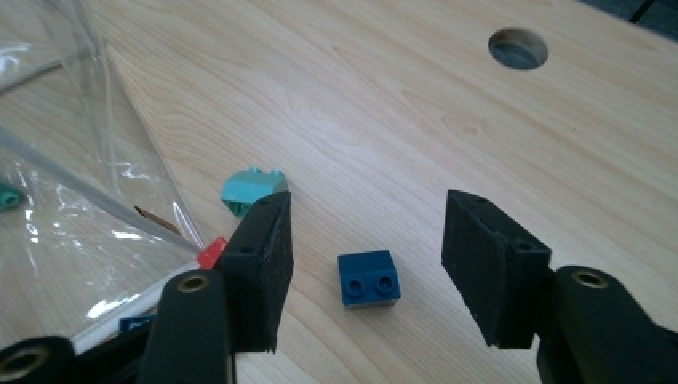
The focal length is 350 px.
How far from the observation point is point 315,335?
206mm

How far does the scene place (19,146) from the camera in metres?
0.27

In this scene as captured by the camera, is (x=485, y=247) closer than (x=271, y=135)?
Yes

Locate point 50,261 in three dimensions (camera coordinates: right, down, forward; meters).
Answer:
(-0.192, 0.046, 0.230)

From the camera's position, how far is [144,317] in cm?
20.4

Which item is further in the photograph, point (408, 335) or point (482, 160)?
point (482, 160)

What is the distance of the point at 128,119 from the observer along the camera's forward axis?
0.28 metres

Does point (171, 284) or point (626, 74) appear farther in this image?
point (626, 74)

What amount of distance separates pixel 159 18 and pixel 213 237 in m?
0.23

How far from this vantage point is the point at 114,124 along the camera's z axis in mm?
277

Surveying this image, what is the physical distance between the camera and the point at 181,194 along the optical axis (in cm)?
24.8

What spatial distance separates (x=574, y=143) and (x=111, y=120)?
0.36 metres

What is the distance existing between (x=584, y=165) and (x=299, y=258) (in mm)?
211

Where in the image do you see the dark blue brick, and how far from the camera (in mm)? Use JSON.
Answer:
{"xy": [368, 279], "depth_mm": 191}

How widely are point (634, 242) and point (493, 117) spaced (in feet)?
0.40

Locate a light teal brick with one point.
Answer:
(255, 191)

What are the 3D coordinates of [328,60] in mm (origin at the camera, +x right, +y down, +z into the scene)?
(-8, -113, 296)

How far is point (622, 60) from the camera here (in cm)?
28.5

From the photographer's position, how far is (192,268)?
0.723ft
